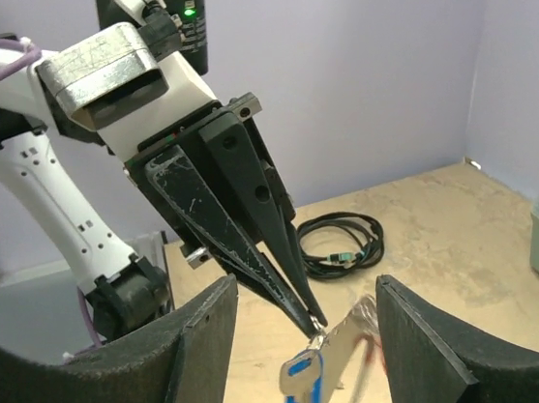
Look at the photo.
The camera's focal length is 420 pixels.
<question>What's the spacing between the jaw tips and the blue-tagged key at pixel (300, 373)?
A) 67 mm
B) 136 mm
C) 95 mm</question>
<answer>C</answer>
